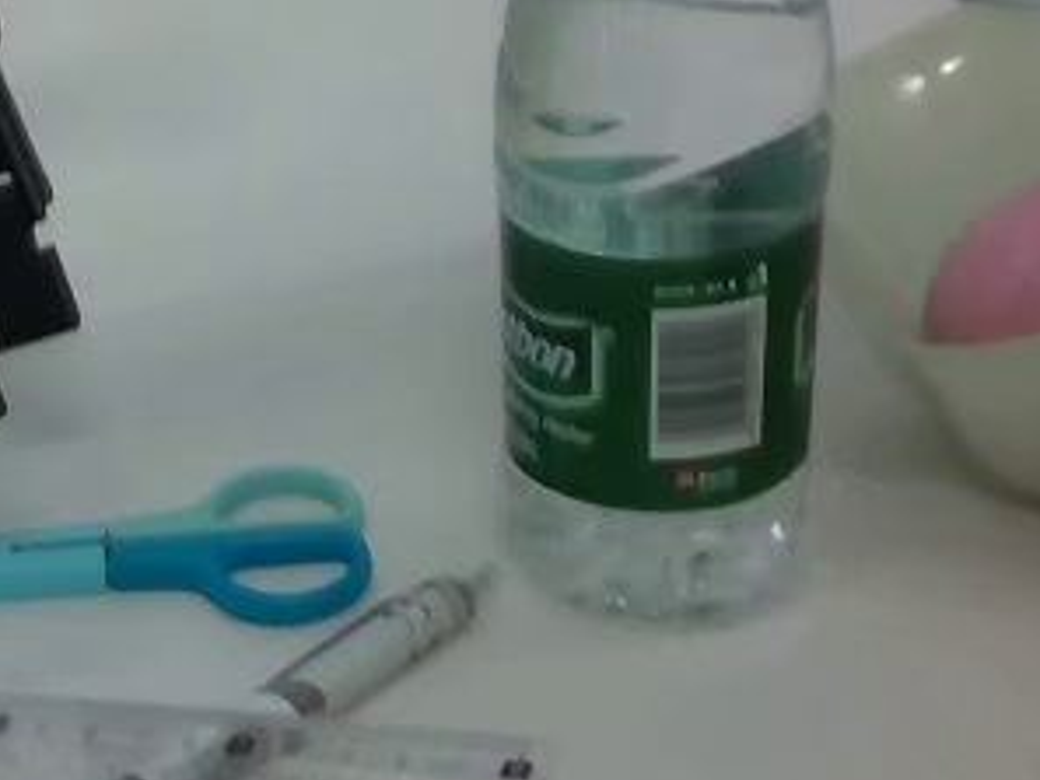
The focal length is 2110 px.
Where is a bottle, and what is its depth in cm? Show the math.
Location: (663, 145)
Opposite edges: (495, 131), (831, 131)
Size in pixels = 831 - 495 = 336 px
Real size ~ 5.9 cm
Depth = focal length * real size / size in pixels = 2110 * 5.9 / 336 = 37.1 cm
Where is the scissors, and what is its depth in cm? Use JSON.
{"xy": [110, 564], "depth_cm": 44.5}
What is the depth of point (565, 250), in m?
0.381
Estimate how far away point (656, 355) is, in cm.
38.3
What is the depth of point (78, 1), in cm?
78.7
